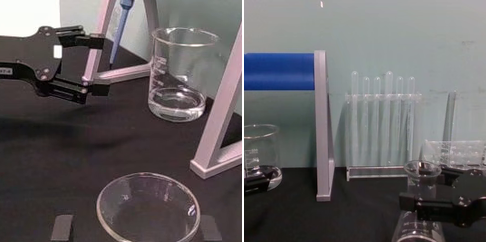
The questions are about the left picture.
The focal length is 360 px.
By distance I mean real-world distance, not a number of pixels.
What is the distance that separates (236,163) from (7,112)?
0.319 metres

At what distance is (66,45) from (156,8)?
25.4cm

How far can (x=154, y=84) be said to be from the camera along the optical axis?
510mm

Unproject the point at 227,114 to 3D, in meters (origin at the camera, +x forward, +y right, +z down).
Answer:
(0.378, 0.113, -0.007)

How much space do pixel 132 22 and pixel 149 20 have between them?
109 mm

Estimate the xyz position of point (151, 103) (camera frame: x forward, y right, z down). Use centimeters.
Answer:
(52.9, 4.4, -2.7)

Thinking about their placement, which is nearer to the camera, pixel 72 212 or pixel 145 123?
pixel 72 212

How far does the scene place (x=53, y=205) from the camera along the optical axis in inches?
13.96

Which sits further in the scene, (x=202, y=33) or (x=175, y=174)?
(x=202, y=33)

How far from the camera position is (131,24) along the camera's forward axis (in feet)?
2.433

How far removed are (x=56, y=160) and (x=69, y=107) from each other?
0.133m

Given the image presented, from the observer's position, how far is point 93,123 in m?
0.497

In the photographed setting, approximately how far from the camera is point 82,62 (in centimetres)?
70.0

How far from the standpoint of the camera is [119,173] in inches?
15.84

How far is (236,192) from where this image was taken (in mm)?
385

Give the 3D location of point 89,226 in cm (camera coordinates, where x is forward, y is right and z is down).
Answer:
(33.2, -2.9, 9.7)

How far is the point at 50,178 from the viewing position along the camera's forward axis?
39.1 cm

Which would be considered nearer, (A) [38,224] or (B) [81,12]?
(A) [38,224]

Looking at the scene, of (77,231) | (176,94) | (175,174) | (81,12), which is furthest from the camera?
(81,12)

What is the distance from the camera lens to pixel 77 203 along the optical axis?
1.176ft

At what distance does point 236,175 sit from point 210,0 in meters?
0.286

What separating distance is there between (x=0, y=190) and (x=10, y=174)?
1.03 inches

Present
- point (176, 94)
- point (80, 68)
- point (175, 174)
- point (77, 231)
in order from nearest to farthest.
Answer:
point (77, 231) → point (175, 174) → point (176, 94) → point (80, 68)
